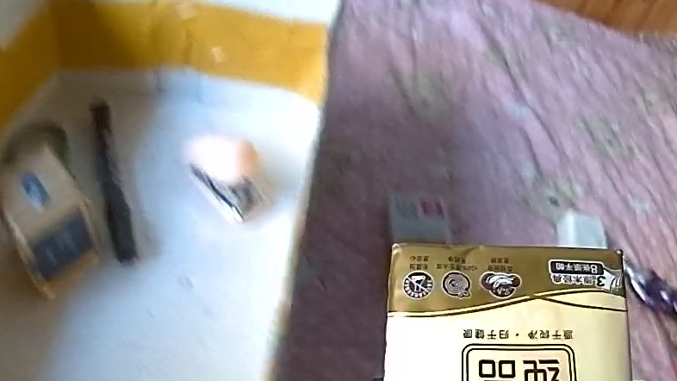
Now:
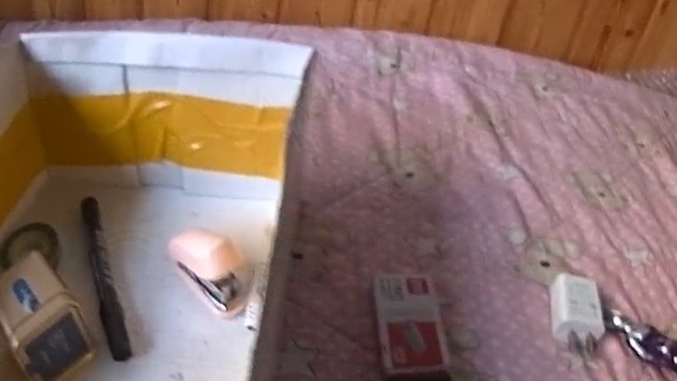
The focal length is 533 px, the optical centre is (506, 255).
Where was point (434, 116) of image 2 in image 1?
[451, 50]
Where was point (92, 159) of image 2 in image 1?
[109, 61]
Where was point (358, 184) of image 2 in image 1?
[375, 108]
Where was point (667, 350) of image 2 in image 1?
[666, 296]
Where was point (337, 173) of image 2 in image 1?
[353, 94]
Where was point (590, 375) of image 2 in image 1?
hidden
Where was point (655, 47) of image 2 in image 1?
[669, 11]
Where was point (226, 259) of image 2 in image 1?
[245, 165]
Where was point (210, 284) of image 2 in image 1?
[226, 190]
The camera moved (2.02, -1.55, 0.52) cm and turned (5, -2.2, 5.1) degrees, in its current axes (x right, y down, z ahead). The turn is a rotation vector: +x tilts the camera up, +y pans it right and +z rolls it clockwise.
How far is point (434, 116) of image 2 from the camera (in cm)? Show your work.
Match in image 1: (451, 50)
Lens distortion: too large to triangulate
Depth by eye: about 48.8 cm
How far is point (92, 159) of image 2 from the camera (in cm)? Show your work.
Match in image 1: (109, 61)
Lens distortion: too large to triangulate
Depth by eye: about 29.0 cm
